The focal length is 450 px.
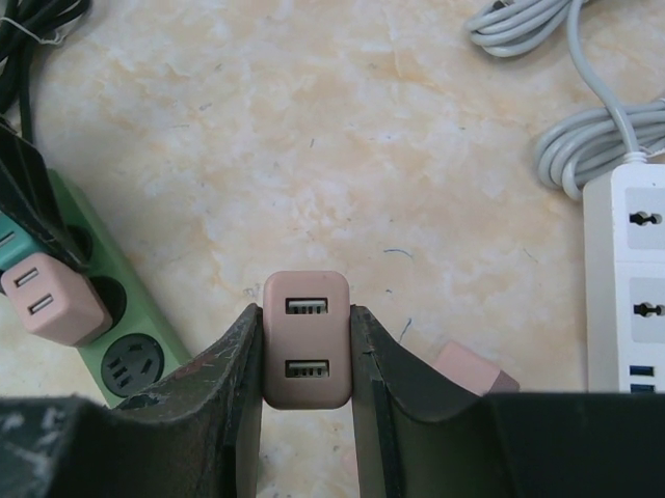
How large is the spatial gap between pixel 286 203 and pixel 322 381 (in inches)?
8.15

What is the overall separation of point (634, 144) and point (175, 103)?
31.8 cm

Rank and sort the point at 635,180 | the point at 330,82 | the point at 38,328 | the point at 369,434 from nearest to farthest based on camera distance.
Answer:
1. the point at 369,434
2. the point at 38,328
3. the point at 635,180
4. the point at 330,82

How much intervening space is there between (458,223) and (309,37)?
196 mm

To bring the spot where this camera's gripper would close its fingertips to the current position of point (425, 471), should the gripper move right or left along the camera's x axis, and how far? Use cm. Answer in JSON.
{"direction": "right", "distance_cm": 1.8}

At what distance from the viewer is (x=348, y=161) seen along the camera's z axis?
0.326 m

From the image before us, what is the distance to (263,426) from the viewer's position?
268mm

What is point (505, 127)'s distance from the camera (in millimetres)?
330

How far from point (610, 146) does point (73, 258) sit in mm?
329

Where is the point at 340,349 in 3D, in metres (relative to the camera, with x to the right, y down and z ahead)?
(0.002, 0.028, 0.127)

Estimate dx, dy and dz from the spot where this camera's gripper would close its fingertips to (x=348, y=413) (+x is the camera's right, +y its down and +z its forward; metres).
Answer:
(0.016, 0.077, 0.120)

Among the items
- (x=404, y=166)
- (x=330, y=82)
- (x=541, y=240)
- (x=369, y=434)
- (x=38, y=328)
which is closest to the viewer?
(x=369, y=434)

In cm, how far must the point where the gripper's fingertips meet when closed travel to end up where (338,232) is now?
16.3

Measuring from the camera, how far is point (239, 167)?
1.079 ft

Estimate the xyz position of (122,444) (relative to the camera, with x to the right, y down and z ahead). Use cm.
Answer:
(-2.0, 1.9, 4.2)

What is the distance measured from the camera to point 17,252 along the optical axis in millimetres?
229

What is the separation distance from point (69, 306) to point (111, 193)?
0.131 m

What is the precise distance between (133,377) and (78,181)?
16.6cm

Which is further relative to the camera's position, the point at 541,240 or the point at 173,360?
the point at 541,240

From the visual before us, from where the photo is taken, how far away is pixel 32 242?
0.232 metres

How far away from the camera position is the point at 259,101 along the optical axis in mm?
347

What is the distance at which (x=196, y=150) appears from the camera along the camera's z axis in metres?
0.335

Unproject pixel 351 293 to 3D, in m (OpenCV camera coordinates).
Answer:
(0.013, 0.029, 0.294)

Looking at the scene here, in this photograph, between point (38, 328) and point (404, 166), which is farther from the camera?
point (404, 166)

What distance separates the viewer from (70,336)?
0.234m

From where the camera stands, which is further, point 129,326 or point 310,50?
point 310,50

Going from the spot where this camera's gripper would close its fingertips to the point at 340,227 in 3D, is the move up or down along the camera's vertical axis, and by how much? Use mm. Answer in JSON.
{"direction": "up", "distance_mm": 36}
